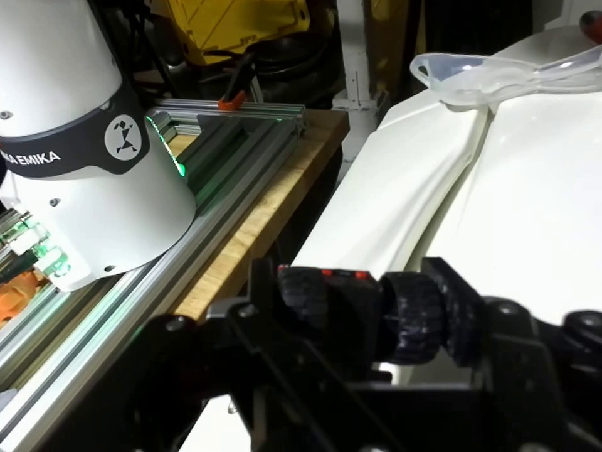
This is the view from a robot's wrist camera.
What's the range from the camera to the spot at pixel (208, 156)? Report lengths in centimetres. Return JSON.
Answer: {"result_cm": 54.2}
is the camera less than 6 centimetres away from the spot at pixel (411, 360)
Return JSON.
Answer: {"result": false}
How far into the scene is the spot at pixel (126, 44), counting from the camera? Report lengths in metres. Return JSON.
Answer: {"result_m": 2.447}
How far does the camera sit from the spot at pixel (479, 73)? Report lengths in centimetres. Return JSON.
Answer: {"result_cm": 36.1}
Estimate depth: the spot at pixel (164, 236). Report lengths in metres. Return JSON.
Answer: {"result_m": 0.424}
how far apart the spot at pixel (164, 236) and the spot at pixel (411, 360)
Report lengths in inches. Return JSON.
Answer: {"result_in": 12.7}
